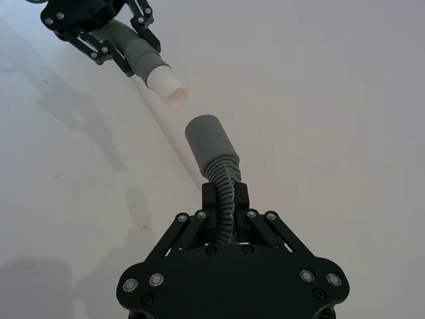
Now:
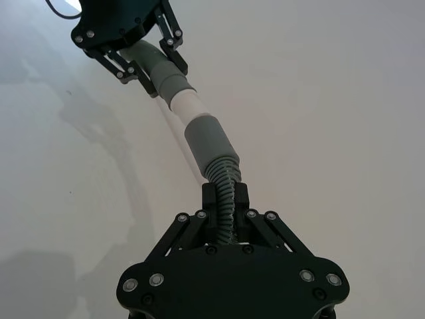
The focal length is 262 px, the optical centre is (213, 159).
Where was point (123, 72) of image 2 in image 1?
[97, 52]
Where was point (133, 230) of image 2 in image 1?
[122, 211]
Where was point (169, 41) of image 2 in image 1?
[139, 19]
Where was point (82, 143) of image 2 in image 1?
[64, 131]
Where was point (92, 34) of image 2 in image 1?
[62, 16]
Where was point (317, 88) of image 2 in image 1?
[294, 64]
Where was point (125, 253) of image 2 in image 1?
[116, 233]
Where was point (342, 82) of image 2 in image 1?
[319, 56]
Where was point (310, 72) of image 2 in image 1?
[287, 48]
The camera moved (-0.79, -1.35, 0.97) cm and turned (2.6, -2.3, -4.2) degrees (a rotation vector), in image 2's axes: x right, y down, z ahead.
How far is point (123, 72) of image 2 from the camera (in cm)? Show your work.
Match in image 1: (97, 52)
Lens distortion: small
With the camera's turn undone = (97, 52) rotated by (-2.6, 2.3, 4.2) degrees = (119, 60)
Shift in y = 60 - 72 = -12 px
Pixels from centre = 60 - 159 = -99 px
Depth = (focal length × move down - pixels from centre × move ahead) / shift = (262 × (-1.35) - (-99) × 0.97) / (-12) = (-353.7 - (-96.03)) / (-12) = -257.67 / (-12) = 21.5 cm
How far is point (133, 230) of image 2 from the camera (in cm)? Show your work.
Match in image 1: (122, 211)
Lens distortion: small
With the camera's turn undone = (122, 211) rotated by (-2.6, 2.3, 4.2) degrees = (129, 216)
Shift in y = 216 - 230 = -14 px
Pixels from centre = 216 - 159 = 57 px
Depth = (focal length × move down - pixels from centre × move ahead) / shift = (262 × (-1.35) - 57 × 0.97) / (-14) = (-353.7 - 55.29) / (-14) = -408.99 / (-14) = 29.2 cm
